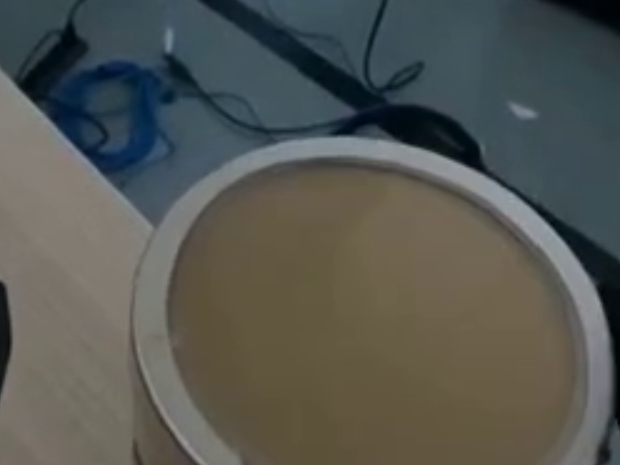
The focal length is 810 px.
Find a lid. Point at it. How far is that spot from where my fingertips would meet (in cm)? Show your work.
Where the fingertips would meet: at (304, 317), depth ≈ 10.9 cm
Lid: at (376, 358), depth ≈ 9.7 cm
Forward = object depth - fingertip depth = 9.7 - 10.9 = -1.2 cm
Right of the fingertips ≈ 0.7 cm
Down from the fingertips ≈ 0.3 cm
Straight-line distance = √(forward² + right² + down²) = √((-1.2)² + 0.7² + 0.3²) = 1.4 cm
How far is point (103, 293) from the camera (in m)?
0.23
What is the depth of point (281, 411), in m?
0.09
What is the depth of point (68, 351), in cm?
21.7
